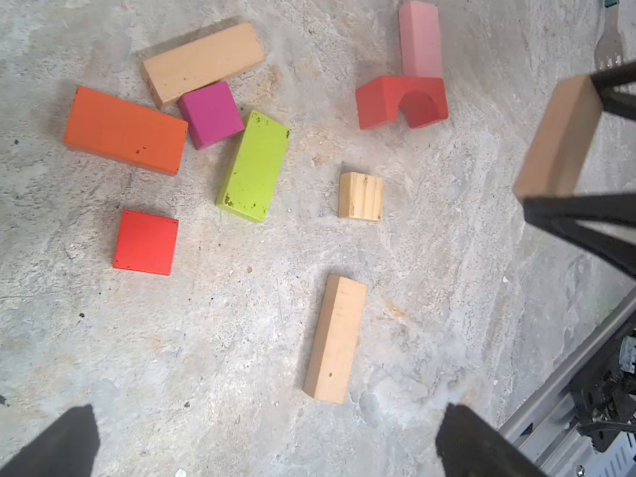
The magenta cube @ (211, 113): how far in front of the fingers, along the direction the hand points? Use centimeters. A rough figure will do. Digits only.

17

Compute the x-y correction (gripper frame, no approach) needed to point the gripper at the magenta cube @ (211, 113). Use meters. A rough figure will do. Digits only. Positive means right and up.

[-0.03, 0.03]

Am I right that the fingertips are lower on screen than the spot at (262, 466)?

no

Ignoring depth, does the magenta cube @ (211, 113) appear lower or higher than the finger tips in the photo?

higher

